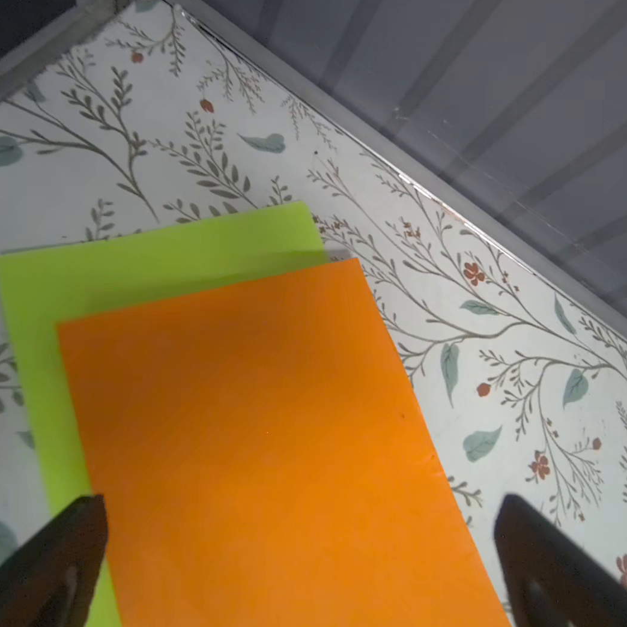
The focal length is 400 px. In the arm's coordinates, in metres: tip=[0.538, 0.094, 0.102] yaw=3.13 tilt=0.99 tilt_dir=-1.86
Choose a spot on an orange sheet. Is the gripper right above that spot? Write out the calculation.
Orange sheet: pixel (269, 458)
Going straight down, the gripper lands at: (217, 510)
Error right in the image ≈ 0.022 m
Error up in the image ≈ 0.018 m
Image right, in the arm's axes = (cos(yaw), sin(yaw)) = (cos(3.13), sin(3.13)) = (-1.000, 0.012)
Image up, in the arm's axes = (-sin(yaw), cos(yaw)) = (-0.012, -1.000)
Move = error right × image right + error up × image up = 0.022 × (-1.000, 0.012) + 0.018 × (-0.012, -1.000) = (-0.022, -0.018) m
Target = tip + move = (0.538, 0.094) + (-0.022, -0.018) = (0.516, 0.076) m
Length of the move = √((-0.022)² + (-0.018)²) = 0.028 m
Lined up (within 0.02 m)? 0.028 ≥ 0.02, so no
